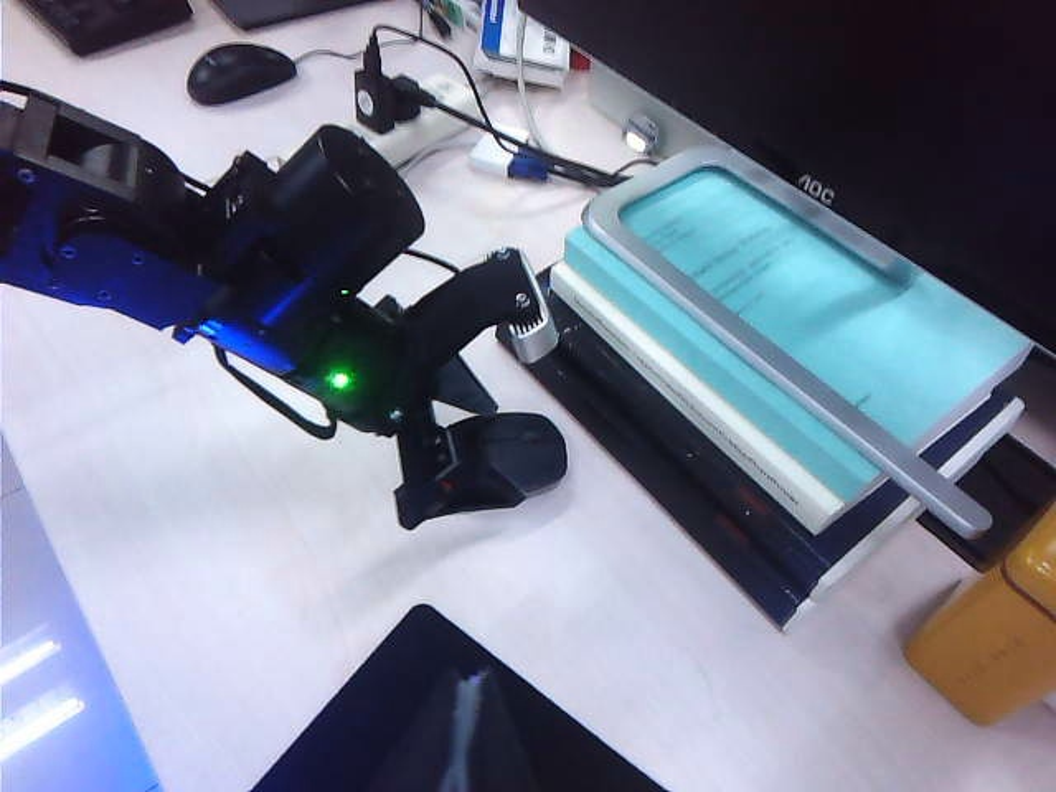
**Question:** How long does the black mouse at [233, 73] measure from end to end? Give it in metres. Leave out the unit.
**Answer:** 0.100

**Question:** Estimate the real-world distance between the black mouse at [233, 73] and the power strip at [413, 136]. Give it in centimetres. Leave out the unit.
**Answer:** 21.2

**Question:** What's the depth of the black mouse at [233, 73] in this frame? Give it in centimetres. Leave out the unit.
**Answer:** 75.3

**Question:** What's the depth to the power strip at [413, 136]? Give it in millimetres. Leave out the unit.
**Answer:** 697

